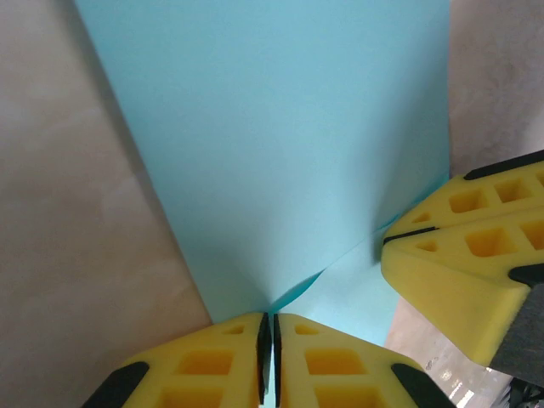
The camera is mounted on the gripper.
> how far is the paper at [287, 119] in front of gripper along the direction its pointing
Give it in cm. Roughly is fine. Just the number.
1
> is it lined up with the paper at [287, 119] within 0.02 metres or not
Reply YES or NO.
NO
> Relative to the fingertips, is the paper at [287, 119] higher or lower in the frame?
higher
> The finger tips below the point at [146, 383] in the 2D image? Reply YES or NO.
NO
